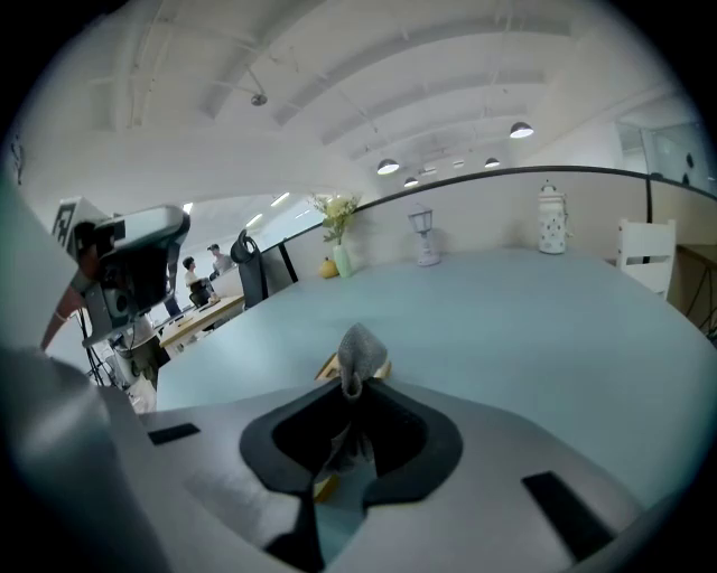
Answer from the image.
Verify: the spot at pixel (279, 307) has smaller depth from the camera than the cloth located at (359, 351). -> nope
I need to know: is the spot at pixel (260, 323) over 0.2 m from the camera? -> yep
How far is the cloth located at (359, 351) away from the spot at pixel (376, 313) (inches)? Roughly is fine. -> 9
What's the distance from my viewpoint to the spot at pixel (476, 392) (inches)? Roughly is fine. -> 5
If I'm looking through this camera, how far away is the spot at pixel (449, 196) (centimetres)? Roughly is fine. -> 48
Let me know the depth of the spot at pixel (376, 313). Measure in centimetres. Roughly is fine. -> 32
